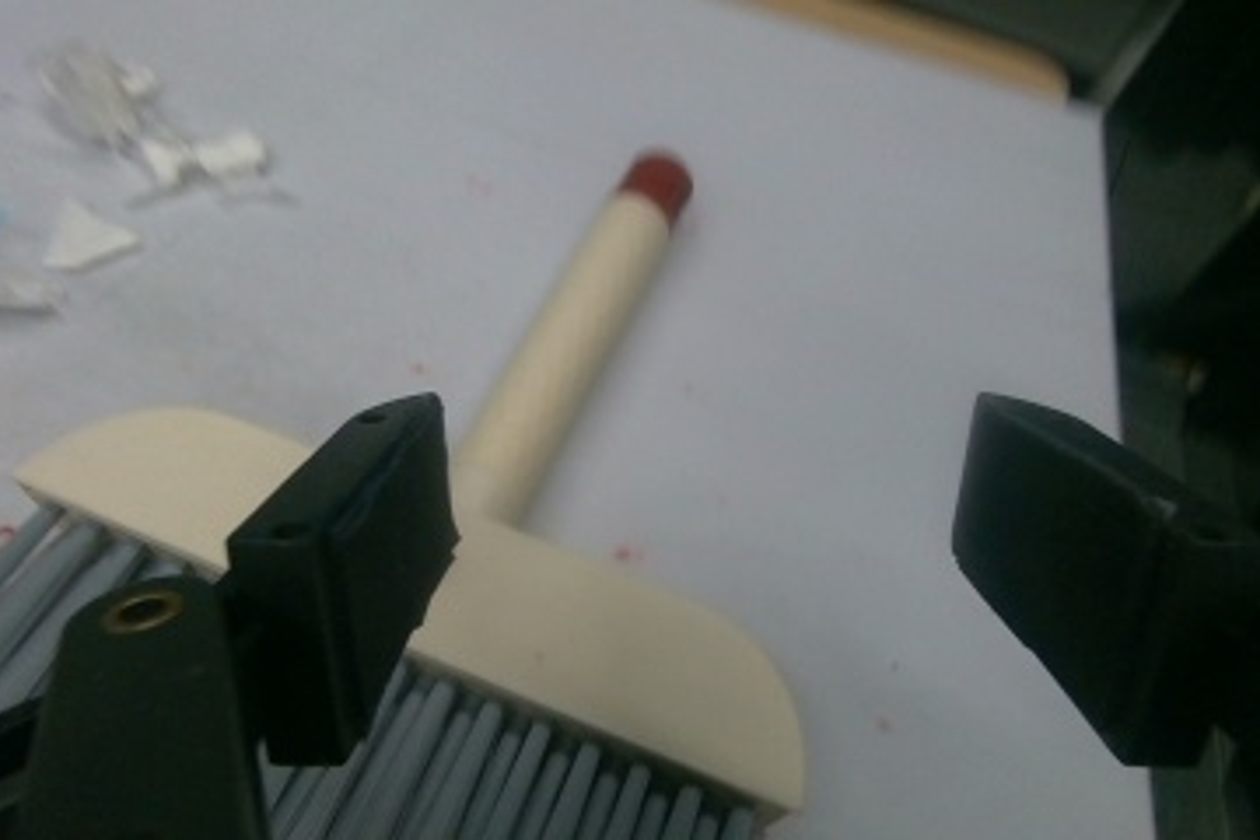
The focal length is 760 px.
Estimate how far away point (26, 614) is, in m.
0.147
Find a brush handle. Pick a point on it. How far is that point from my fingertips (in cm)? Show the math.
Where the fingertips would meet: pixel (703, 464), depth ≈ 11.2 cm
Brush handle: pixel (512, 442), depth ≈ 18.3 cm
Forward = object depth − fingertip depth = 18.3 − 11.2 = 7.1 cm
Right of the fingertips ≈ -4.0 cm
Down from the fingertips ≈ -0.1 cm
Straight-line distance = √(forward² + right² + down²) = √(7.1² + (-4.0)² + (-0.1)²) = 8.1 cm
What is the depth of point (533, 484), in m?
0.184
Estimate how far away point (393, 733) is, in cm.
13.7
